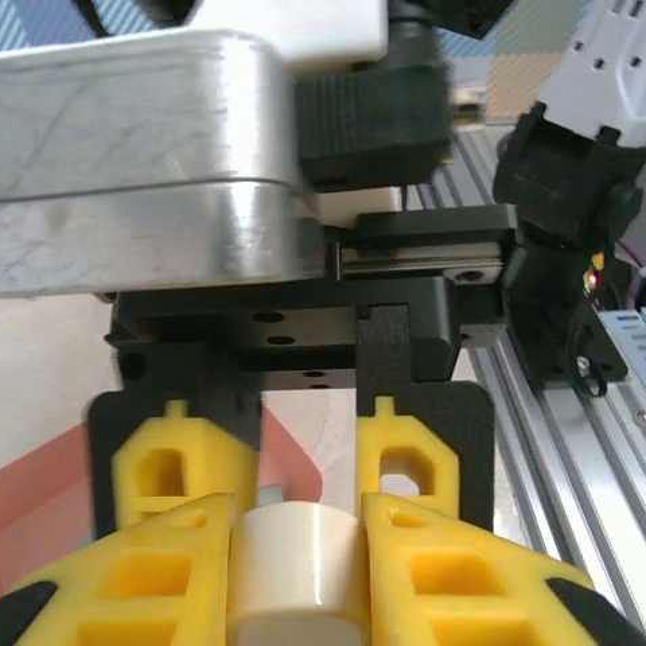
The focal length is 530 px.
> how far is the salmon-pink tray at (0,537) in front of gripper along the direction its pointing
159 millimetres.
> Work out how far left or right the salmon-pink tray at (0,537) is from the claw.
For the salmon-pink tray at (0,537): 177 millimetres to the left.
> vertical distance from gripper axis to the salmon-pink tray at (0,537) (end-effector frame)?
The salmon-pink tray at (0,537) is 180 millimetres down.
